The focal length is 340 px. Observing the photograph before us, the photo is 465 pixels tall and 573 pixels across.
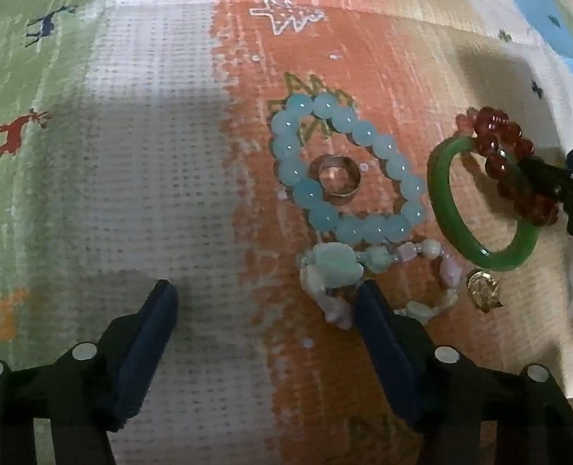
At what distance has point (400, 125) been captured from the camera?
151 mm

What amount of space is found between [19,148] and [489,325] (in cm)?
22.7

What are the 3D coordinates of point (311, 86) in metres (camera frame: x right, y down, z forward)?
(0.012, -0.068, 0.148)

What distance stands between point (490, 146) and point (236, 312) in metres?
0.15

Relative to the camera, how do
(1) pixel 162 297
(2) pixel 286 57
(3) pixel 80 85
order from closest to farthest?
1. (1) pixel 162 297
2. (3) pixel 80 85
3. (2) pixel 286 57

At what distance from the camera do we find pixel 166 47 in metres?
0.14

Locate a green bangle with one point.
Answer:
[477, 203]

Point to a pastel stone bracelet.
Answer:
[374,276]

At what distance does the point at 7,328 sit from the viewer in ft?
0.31

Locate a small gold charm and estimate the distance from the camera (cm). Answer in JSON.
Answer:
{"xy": [485, 290], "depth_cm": 13.6}

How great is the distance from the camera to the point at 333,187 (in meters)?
0.14

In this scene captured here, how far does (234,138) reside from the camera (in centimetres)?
13.3

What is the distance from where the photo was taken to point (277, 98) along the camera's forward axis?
14.3cm

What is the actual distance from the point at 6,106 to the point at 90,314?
0.375ft

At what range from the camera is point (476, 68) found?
18.0 centimetres

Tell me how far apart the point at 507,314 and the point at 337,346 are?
0.09 m

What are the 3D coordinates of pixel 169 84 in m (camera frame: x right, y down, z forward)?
(-0.052, -0.066, 0.135)

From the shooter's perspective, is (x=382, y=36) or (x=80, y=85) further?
(x=382, y=36)

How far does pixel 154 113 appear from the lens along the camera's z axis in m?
0.13

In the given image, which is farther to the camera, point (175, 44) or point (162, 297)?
point (175, 44)

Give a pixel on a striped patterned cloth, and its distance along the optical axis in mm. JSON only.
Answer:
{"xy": [160, 71], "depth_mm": 136}

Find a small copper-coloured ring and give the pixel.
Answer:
(336,179)
